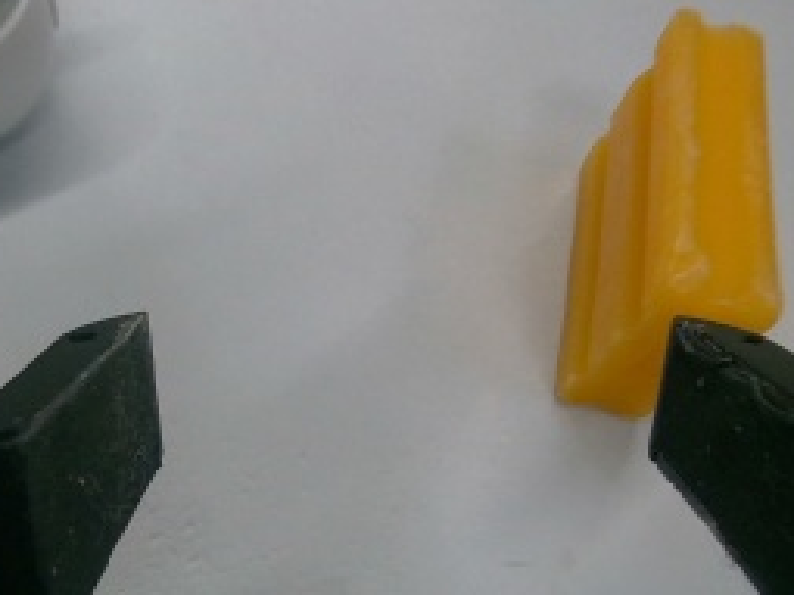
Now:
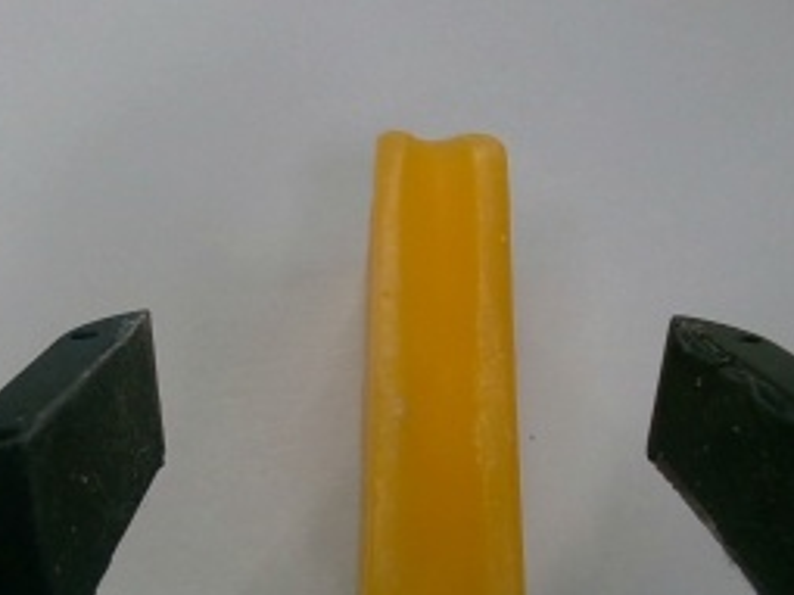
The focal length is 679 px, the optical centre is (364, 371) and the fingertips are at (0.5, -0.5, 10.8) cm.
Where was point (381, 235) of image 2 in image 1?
[672, 107]
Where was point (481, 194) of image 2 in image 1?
[748, 83]
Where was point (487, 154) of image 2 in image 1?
[751, 52]
